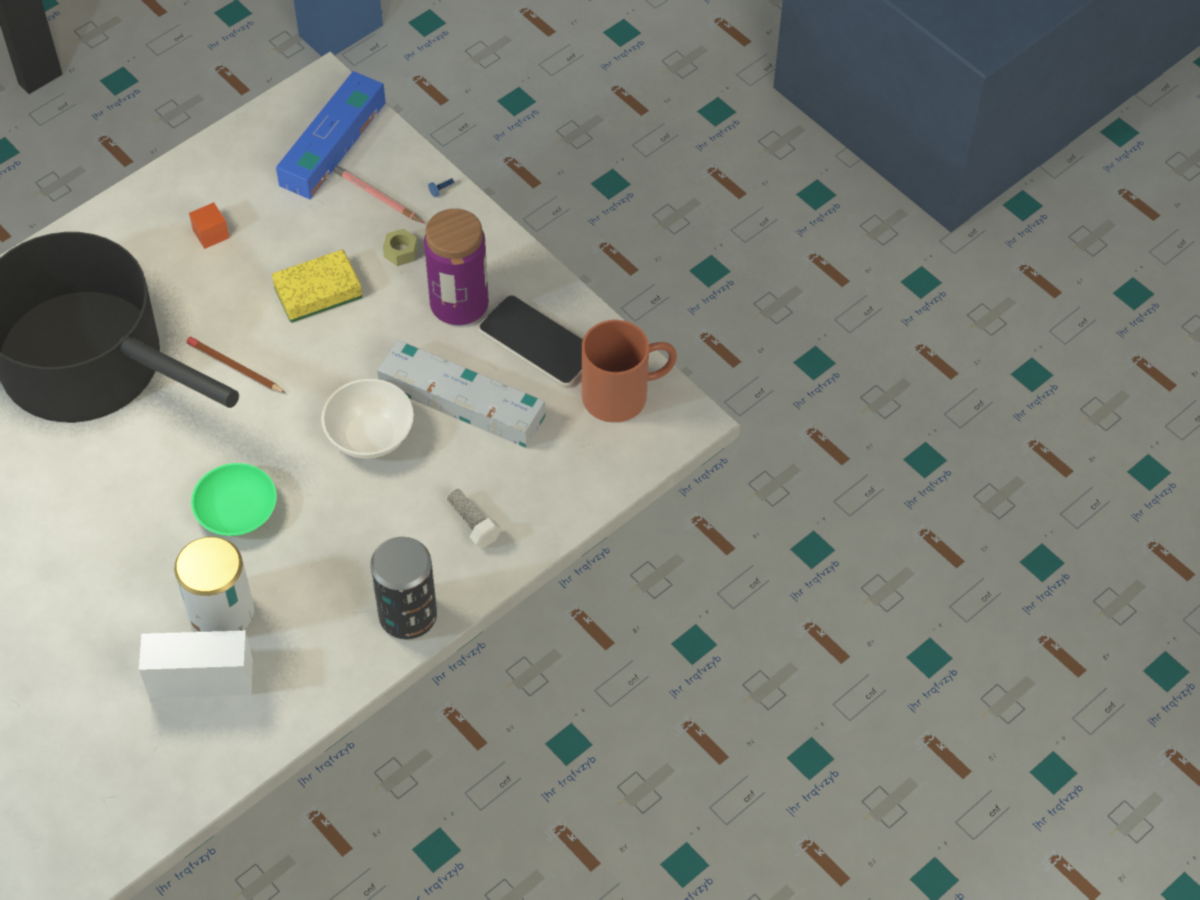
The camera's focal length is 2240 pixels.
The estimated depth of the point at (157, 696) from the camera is 245cm.
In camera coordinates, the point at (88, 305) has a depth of 274cm.
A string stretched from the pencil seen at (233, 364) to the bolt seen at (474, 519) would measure 37cm.
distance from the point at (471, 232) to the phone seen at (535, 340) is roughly 17cm
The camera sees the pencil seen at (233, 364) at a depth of 268cm.
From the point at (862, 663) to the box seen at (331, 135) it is 109cm.
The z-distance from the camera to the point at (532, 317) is 273cm.
